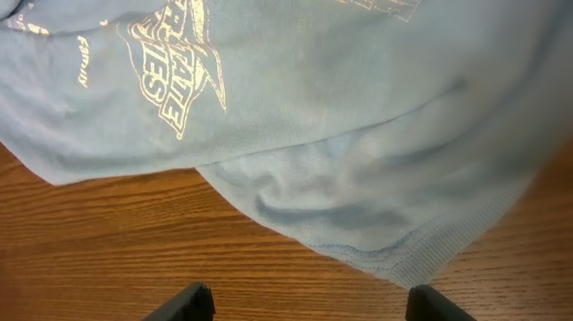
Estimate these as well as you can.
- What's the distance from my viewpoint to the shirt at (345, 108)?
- 14.9 centimeters
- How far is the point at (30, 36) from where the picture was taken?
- 24.3 centimeters
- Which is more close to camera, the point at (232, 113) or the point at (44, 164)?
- the point at (232, 113)
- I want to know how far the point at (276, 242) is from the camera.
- 19.2 centimeters
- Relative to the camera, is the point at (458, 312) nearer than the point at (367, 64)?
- yep
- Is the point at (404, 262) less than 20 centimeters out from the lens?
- yep
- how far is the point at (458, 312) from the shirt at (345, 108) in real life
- 9.5 centimeters
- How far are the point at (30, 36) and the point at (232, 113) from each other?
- 16.6 centimeters
